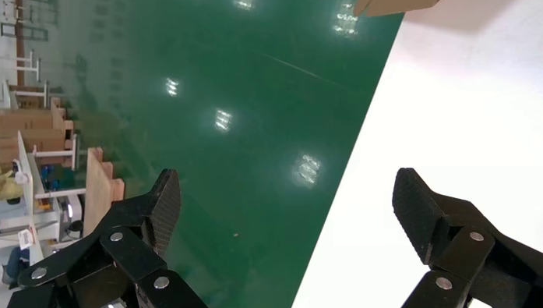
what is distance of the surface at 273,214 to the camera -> 1.178 m, roughly.
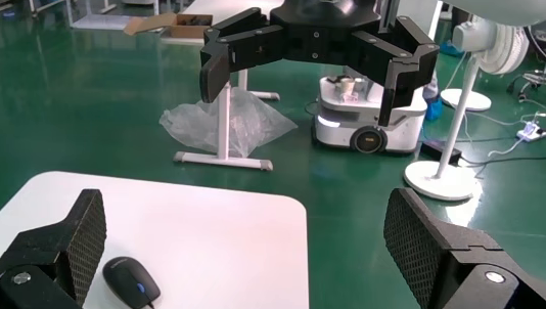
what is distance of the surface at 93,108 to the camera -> 2.809 m, roughly.
